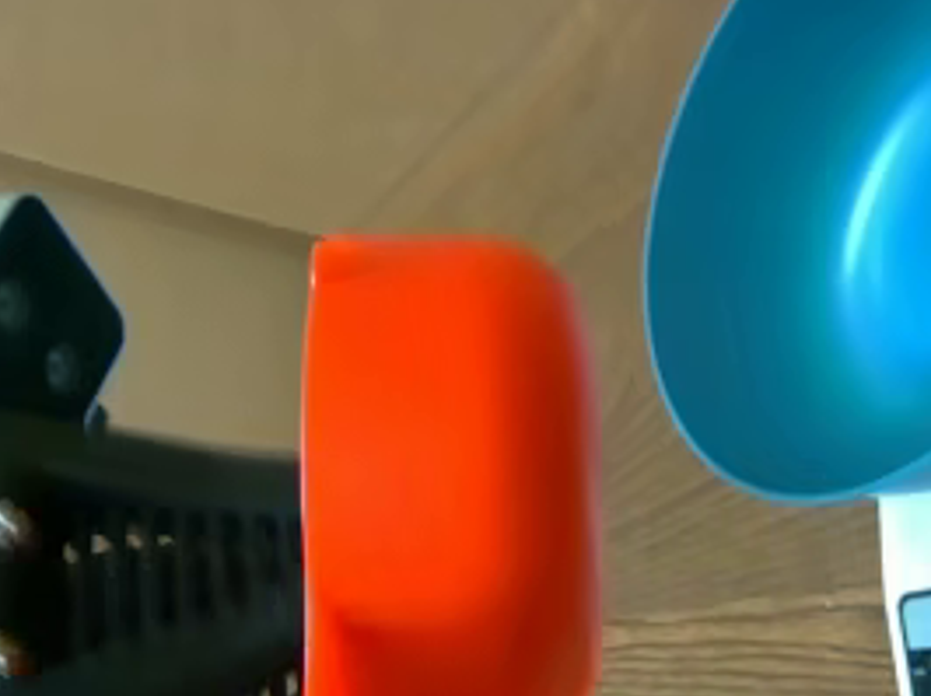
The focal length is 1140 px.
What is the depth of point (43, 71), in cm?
78.7
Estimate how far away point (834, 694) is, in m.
0.398
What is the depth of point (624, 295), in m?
0.568
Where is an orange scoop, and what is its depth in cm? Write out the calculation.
Pixel: (442, 396)
Opposite edges: (310, 644), (597, 653)
Size in the image = √((597 − 310)² + (653 − 644)²) = 287 px
Physical size ≈ 2.5 cm
Distance from the camera = focal length × physical size / size in the image = 1140 × 2.5 / 287 = 9.9 cm
